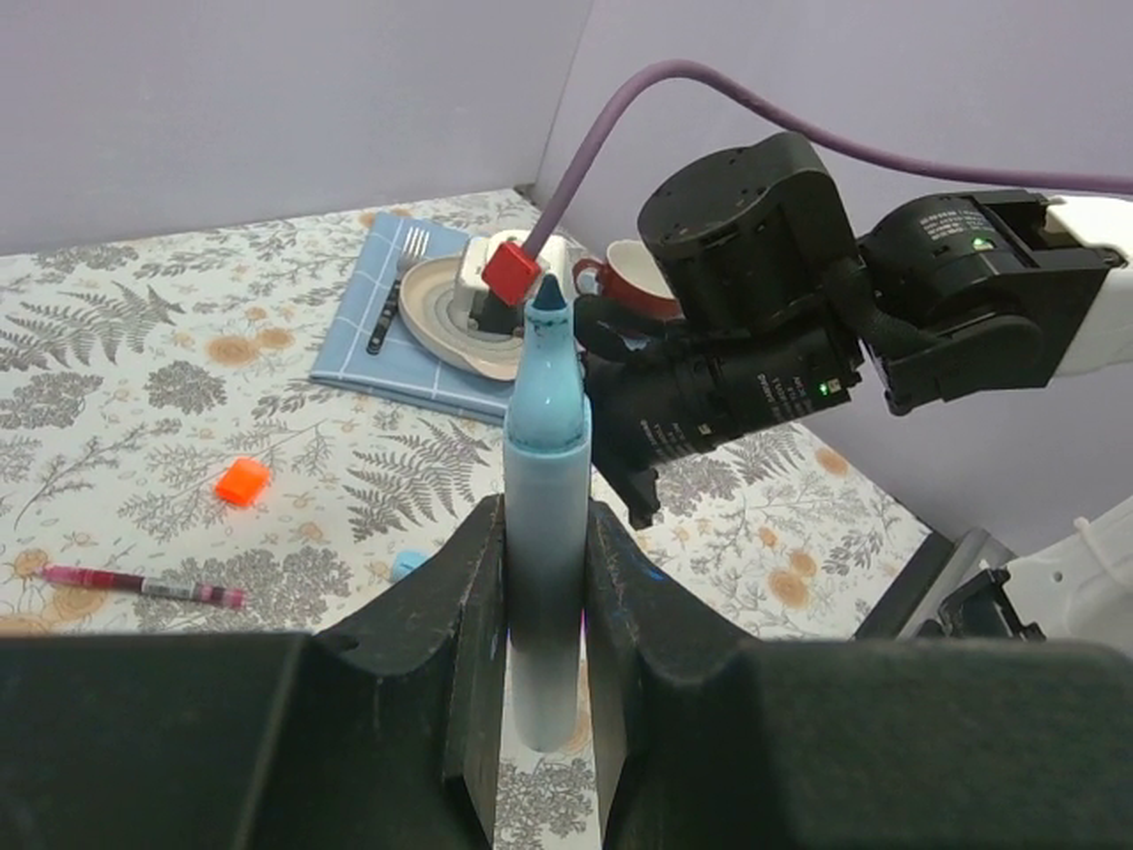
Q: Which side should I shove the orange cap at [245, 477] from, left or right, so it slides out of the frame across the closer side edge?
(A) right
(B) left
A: (A)
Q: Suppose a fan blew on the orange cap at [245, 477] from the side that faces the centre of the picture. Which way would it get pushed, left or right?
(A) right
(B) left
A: (B)
